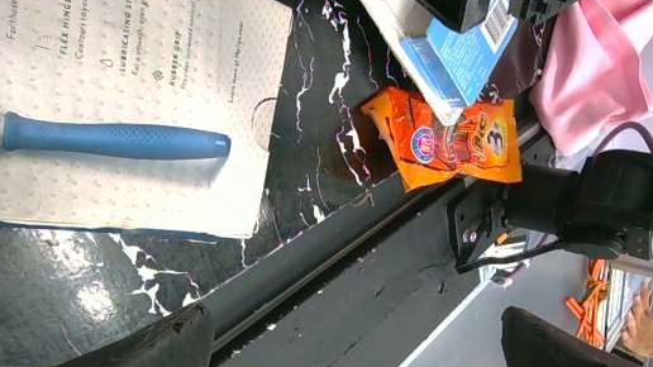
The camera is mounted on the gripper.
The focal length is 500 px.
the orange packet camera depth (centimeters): 36
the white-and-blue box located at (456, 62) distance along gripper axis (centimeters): 23
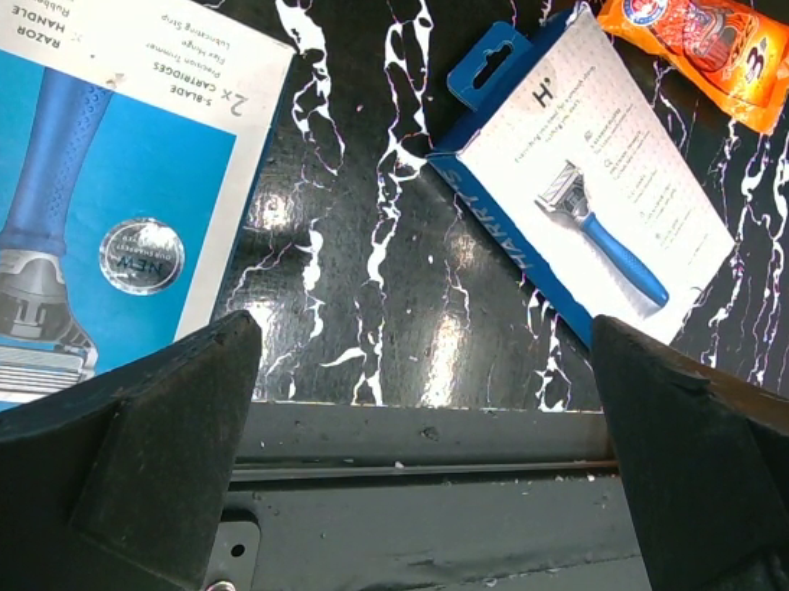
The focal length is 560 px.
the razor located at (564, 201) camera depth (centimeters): 29
